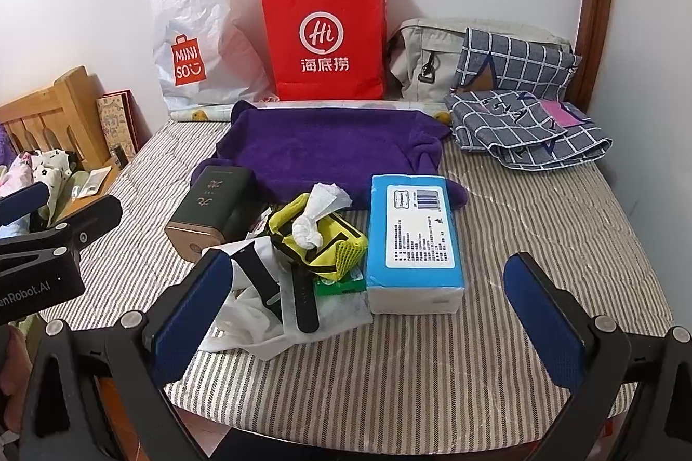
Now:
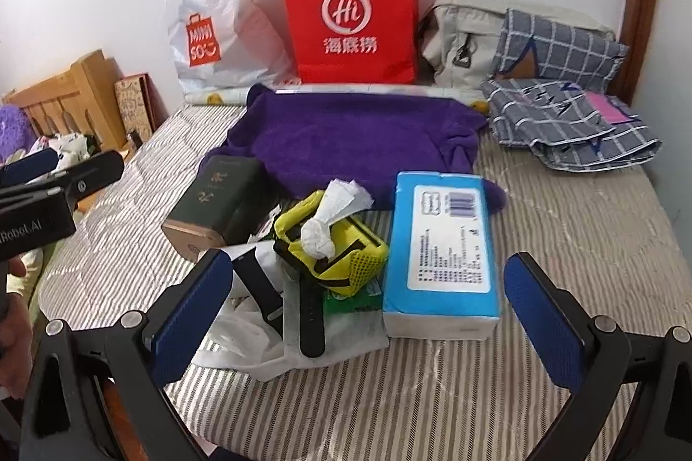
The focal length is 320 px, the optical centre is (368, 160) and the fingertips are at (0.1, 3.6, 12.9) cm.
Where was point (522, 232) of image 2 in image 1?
[483, 223]
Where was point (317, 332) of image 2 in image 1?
[311, 312]
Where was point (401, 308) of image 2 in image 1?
[382, 282]
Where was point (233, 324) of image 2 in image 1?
[236, 310]
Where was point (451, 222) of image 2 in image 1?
[419, 214]
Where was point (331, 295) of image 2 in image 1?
[321, 281]
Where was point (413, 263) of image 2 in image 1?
[389, 247]
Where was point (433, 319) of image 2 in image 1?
[409, 292]
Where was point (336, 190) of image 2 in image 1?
[320, 192]
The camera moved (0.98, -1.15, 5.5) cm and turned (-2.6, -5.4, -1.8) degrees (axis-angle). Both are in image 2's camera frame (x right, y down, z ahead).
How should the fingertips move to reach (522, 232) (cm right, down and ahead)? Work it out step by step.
In image 1: (483, 223)
Lens distortion: too large to triangulate
Estimated depth ≈ 32.7 cm
Right of the camera ≈ 17.5 cm
Down from the camera ≈ 8.1 cm
From the fingertips = (right, down, depth) − fingertips = (17.5, 8.1, 32.7) − (0.1, 3.6, 12.9) = (17.4, 4.5, 19.8) cm
Between the fingers? no
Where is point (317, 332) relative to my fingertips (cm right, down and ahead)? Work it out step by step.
In image 1: (311, 312)
Lens distortion: too large to triangulate
Estimated depth ≈ 23.4 cm
Right of the camera ≈ -4.3 cm
Down from the camera ≈ 14.1 cm
From the fingertips = (right, down, depth) − fingertips = (-4.3, 14.1, 23.4) − (0.1, 3.6, 12.9) = (-4.4, 10.5, 10.5) cm
Between the fingers? no
